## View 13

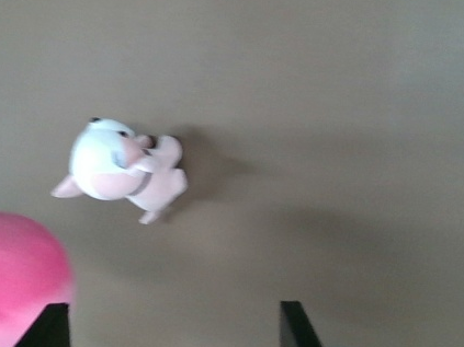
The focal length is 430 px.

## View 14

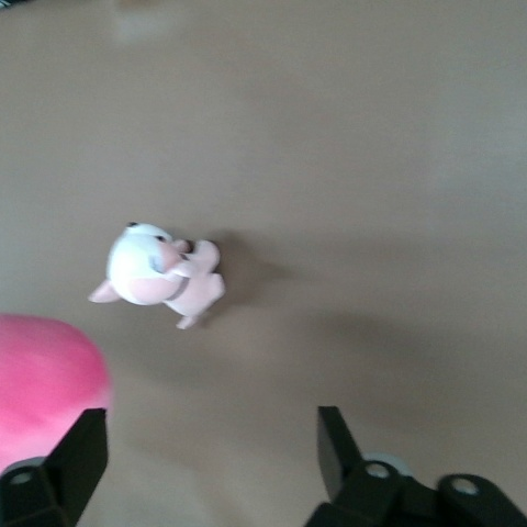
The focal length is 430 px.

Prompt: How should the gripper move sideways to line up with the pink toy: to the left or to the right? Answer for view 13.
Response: left

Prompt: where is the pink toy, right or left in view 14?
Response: left

